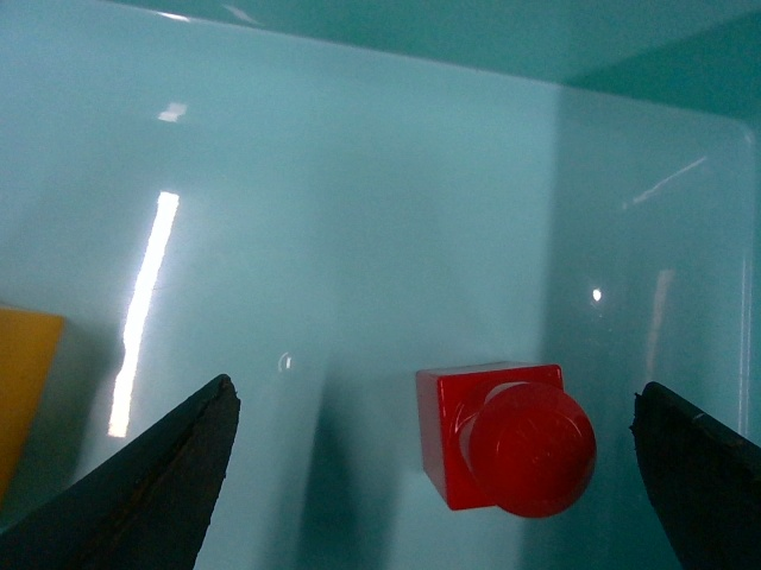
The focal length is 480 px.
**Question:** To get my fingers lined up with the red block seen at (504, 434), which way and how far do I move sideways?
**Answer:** About 1.4 centimeters to the right, I think.

